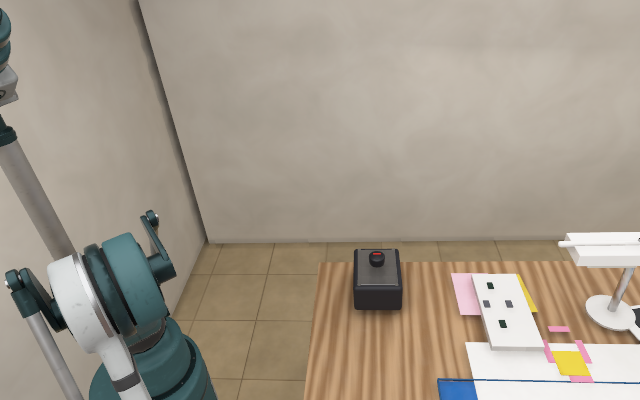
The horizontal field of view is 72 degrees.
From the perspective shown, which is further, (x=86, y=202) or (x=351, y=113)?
(x=351, y=113)

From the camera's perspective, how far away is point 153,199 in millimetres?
2356

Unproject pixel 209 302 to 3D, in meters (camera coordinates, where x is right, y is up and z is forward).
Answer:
(-0.652, -0.605, 2.609)

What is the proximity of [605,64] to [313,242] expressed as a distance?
6.264 ft

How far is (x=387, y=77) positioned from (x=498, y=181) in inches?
36.50

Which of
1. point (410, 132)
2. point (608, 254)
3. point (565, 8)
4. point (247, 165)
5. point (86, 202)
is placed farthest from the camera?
point (247, 165)

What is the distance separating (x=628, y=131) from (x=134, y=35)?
2.611 metres

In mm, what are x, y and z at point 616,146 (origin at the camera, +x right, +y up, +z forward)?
(1618, 292, 2414)

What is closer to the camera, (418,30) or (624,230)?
(418,30)

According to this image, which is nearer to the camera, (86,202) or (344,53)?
(86,202)

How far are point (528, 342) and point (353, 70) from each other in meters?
1.526

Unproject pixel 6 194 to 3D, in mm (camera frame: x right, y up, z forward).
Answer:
(-990, 17, 1397)

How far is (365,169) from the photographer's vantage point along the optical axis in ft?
8.588

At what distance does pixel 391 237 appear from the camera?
2903mm

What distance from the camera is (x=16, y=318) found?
1426mm

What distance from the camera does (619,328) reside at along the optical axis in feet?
4.409

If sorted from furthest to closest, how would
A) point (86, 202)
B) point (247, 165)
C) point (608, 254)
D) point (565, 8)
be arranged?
1. point (247, 165)
2. point (565, 8)
3. point (86, 202)
4. point (608, 254)

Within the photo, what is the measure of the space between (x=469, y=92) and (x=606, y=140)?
81.7cm

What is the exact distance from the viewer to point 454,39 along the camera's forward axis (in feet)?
7.069

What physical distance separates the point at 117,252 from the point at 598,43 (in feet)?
7.807

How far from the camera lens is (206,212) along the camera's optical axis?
9.506ft

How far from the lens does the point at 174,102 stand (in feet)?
8.070

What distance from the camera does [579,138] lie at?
2.403 metres
